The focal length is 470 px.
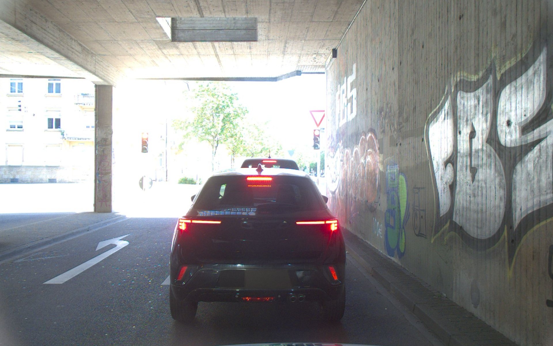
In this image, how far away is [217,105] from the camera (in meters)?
55.5

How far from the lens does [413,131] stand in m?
6.85

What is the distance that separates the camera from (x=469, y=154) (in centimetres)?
498

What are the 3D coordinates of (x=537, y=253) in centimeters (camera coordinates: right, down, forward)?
(208, 64, 376)

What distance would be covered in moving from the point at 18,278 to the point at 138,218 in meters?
8.12

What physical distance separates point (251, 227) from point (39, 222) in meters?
11.3

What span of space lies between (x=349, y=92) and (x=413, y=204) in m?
5.44

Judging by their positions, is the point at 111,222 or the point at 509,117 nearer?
the point at 509,117

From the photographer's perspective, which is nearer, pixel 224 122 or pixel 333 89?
pixel 333 89

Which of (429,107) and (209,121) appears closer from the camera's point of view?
(429,107)

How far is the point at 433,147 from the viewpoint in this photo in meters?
6.15

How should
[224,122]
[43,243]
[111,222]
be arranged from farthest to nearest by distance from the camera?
[224,122]
[111,222]
[43,243]

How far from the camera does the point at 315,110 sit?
19.7 meters

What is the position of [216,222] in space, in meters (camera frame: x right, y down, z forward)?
(-0.61, 0.47, 4.36)

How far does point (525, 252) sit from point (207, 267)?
9.15 ft

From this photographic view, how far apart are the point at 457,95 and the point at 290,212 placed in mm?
2458

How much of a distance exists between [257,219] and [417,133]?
337cm

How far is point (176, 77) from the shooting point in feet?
57.0

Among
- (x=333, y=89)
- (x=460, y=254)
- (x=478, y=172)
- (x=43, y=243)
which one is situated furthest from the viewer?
(x=333, y=89)

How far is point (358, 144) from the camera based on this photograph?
10614 mm

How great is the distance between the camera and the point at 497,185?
4410mm

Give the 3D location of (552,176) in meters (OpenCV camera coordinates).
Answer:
(2.08, 0.04, 3.57)

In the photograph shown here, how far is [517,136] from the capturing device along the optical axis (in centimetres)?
409
